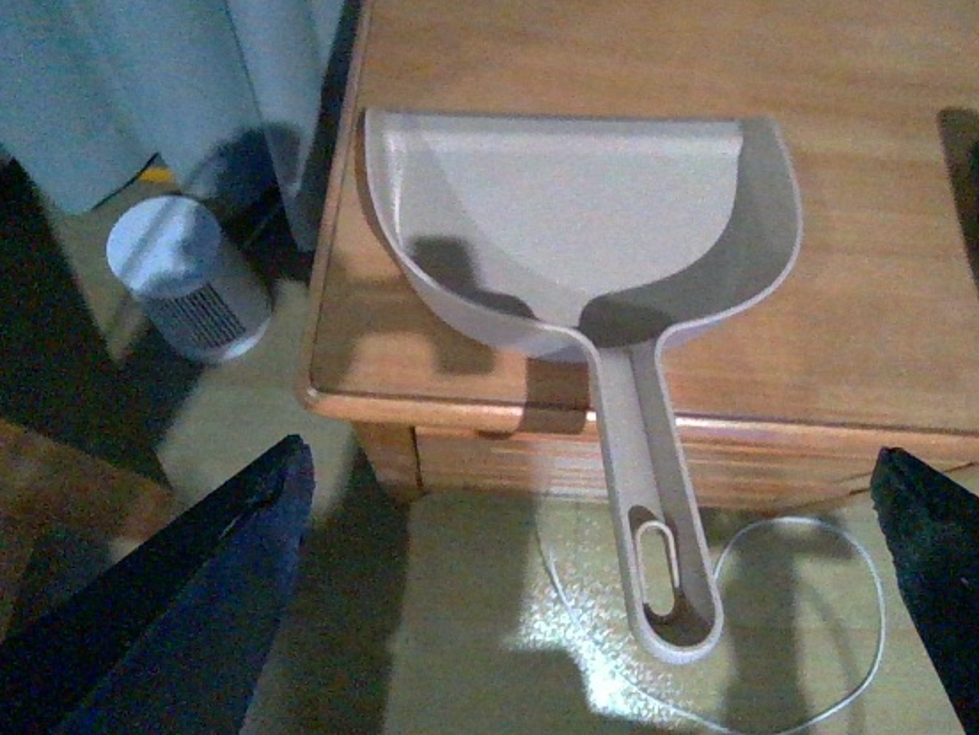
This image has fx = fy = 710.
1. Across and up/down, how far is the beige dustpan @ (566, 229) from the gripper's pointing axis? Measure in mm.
12 mm to the right; 85 mm down.
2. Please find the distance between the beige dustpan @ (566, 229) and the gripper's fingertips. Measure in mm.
301 mm.
